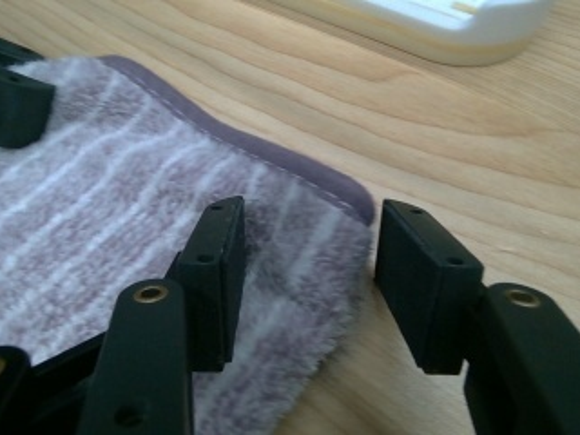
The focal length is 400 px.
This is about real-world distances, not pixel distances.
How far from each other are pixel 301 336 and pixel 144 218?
0.05 meters

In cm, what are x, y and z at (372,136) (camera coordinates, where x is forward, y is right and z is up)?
(13.8, 2.9, 2.8)

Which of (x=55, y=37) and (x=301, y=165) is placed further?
(x=55, y=37)

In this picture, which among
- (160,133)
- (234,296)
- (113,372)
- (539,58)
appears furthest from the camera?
(539,58)

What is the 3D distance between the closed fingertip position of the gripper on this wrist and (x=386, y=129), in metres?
0.05

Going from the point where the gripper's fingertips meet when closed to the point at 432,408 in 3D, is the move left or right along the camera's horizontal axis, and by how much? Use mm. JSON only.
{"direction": "right", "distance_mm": 29}

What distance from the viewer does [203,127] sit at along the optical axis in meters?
0.12

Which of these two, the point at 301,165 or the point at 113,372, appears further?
the point at 301,165

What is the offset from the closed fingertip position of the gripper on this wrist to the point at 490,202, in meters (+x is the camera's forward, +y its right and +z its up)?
(0.013, 0.057, 0.011)

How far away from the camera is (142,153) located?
11.6 centimetres

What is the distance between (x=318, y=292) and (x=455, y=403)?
45 millimetres

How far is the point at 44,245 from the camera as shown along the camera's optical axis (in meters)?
0.10

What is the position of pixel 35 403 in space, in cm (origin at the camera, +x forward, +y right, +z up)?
(5.4, -3.6, -2.6)

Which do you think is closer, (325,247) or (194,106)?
(325,247)

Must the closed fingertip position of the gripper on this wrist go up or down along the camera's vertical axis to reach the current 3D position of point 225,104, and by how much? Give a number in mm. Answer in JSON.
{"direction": "up", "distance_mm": 49}

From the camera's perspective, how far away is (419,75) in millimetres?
152

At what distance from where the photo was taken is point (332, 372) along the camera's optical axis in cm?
10.0

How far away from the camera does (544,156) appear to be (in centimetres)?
13.3

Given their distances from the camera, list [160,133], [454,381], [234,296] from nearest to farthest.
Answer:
[234,296], [454,381], [160,133]

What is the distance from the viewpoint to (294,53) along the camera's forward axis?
15.9 centimetres

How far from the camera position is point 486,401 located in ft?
0.21

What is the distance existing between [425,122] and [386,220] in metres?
0.07

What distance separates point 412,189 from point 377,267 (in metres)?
0.04

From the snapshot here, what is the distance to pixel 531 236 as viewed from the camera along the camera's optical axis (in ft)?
0.39

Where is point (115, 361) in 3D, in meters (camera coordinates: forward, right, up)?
(0.052, -0.023, -0.019)

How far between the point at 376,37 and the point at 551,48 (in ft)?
0.23

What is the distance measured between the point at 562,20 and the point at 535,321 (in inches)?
6.43
